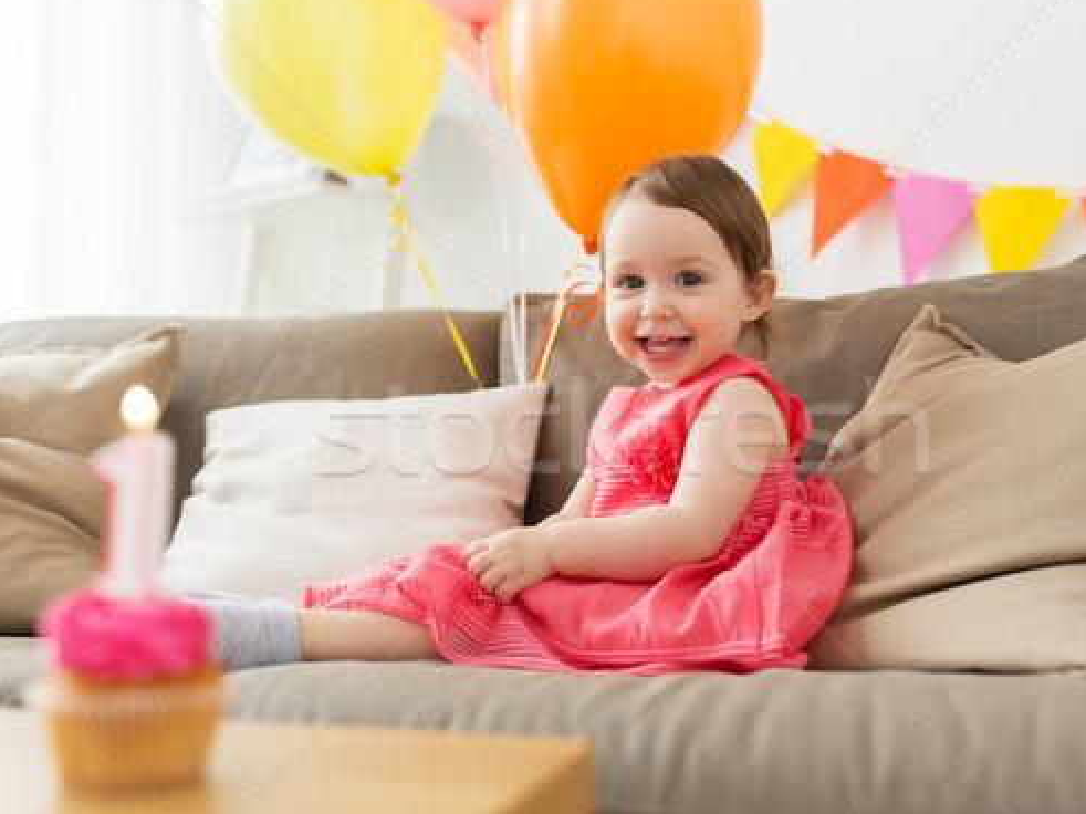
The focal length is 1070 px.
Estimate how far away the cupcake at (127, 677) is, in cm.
36.0
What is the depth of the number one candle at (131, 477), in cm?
34.9
